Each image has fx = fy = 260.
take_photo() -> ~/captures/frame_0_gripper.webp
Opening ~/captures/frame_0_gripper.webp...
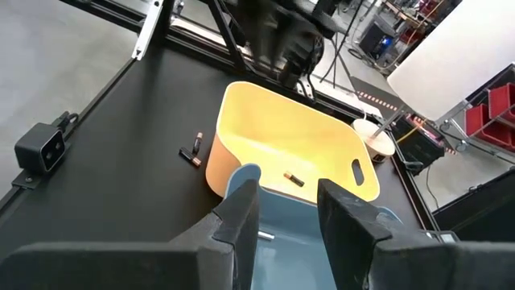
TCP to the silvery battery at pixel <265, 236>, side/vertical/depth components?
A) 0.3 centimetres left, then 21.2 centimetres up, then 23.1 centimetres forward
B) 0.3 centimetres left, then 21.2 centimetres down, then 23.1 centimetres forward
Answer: B
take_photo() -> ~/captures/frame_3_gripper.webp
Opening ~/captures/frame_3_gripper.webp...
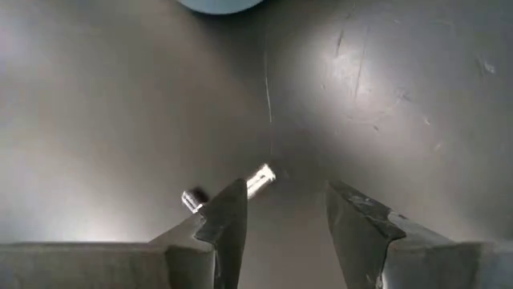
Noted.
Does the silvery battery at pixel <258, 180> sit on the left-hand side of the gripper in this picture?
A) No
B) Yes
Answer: B
